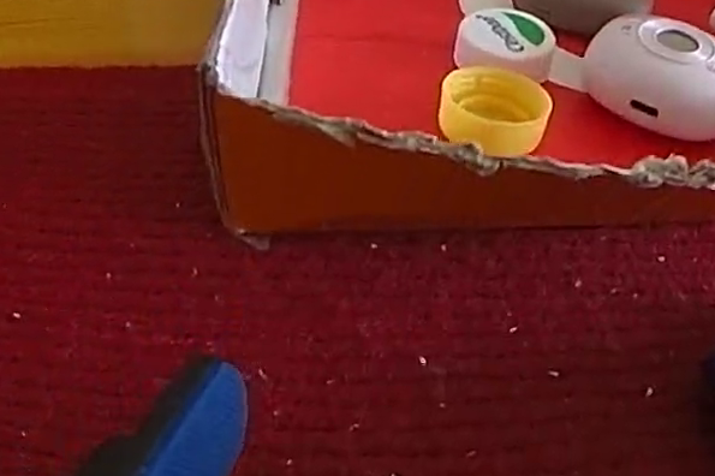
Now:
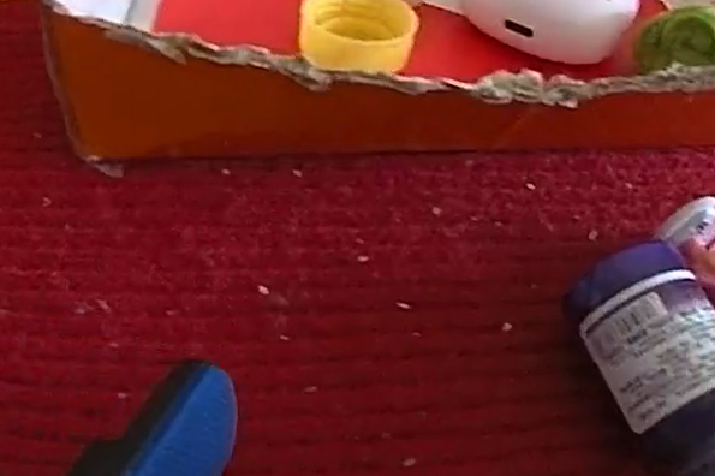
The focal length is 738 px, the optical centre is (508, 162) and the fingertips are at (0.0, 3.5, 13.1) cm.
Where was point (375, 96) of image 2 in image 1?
[536, 181]
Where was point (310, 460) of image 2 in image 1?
out of view
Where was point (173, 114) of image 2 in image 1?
[332, 193]
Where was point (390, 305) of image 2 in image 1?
[541, 373]
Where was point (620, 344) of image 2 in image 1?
out of view
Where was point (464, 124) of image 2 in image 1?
[606, 203]
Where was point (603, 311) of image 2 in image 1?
out of view
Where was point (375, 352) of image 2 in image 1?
[530, 418]
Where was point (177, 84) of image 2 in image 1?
[342, 166]
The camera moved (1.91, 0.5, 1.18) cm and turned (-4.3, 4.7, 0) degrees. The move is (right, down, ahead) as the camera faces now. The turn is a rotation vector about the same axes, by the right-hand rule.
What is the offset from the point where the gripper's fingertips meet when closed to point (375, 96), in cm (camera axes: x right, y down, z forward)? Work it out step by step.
Same point in image 1: (536, 181)
Lens distortion: small
With the camera's turn undone = (536, 181) rotated by (4.3, -4.7, 0) degrees = (475, 126)
Parallax in x = 475 - 375 = 100 px
Pixels from centre = 475 - 508 = -33 px
Depth = (focal length * move right - pixels from centre * move ahead) / parallax = (738 * 1.91 - (-33) * 1.18) / 100 = (1409.58 - (-38.94)) / 100 = 1448.52 / 100 = 14.5 cm
Right of the camera = (x - centre x) * depth / focal length = (375 - 508) * 14.5 / 738 = -2.6 cm
Down from the camera = (y - centre y) * depth / focal length = (96 - 162) * 14.5 / 738 = -1.3 cm
Offset = (right, down, depth) - fingertips = (-2.6, -1.3, 14.5) - (0.0, 3.5, 13.1) = (-2.6, -4.8, 1.4) cm
Between the fingers? no
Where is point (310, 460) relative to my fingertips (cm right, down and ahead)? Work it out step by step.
Same point in image 1: out of view, so can't triangulate
Estimated depth: about 12.6 cm
Right of the camera: about -3.7 cm
Down from the camera: about 5.6 cm
Offset = (right, down, depth) - fingertips = (-3.7, 5.6, 12.6) - (0.0, 3.5, 13.1) = (-3.7, 2.1, -0.5) cm
Between the fingers? no
